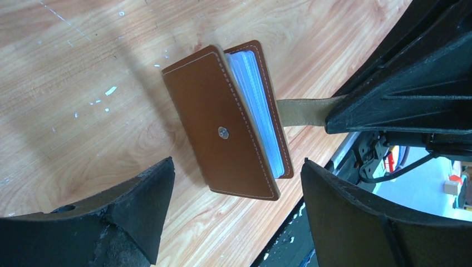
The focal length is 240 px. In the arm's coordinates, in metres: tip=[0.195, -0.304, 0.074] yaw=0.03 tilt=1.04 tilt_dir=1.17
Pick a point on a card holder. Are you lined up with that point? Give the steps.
Card holder: pixel (217, 119)
Where the gripper would land, going straight down: (203, 158)
Offset right in the image ≈ -0.006 m (measured parallel to the ground, though from here the point appears right of the landing spot)
Offset up in the image ≈ 0.028 m
Image right, in the arm's axes = (cos(yaw), sin(yaw)) = (cos(0.03), sin(0.03)) = (1.000, 0.030)
Image up, in the arm's axes = (-sin(yaw), cos(yaw)) = (-0.030, 1.000)
Move = offset right × image right + offset up × image up = -0.006 × (1.000, 0.030) + 0.028 × (-0.030, 1.000) = (-0.007, 0.028) m
Goal = tip + move = (0.195, -0.304) + (-0.007, 0.028) = (0.188, -0.276) m
Distance to move = √((-0.007)² + 0.028²) = 0.029 m
Lined up (within 0.02 m)? 0.029 ≥ 0.02, so no
